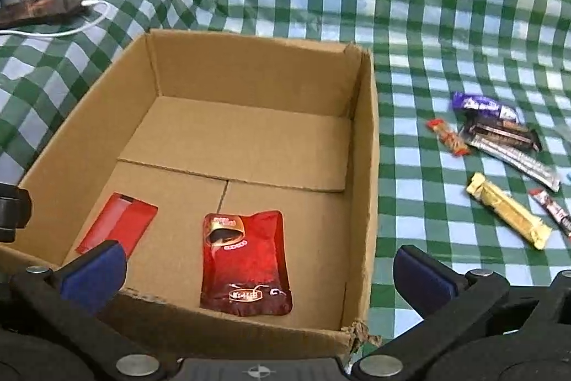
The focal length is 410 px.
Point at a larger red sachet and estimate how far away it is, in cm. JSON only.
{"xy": [245, 262], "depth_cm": 35.9}
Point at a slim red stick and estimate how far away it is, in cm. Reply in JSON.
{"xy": [560, 218], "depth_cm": 39.9}
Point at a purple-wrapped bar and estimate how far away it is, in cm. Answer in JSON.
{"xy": [483, 106], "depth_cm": 53.6}
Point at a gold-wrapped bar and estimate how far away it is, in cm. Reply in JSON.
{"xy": [510, 210], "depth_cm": 40.3}
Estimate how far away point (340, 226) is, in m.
0.40
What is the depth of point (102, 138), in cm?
43.0
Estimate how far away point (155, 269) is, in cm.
36.1
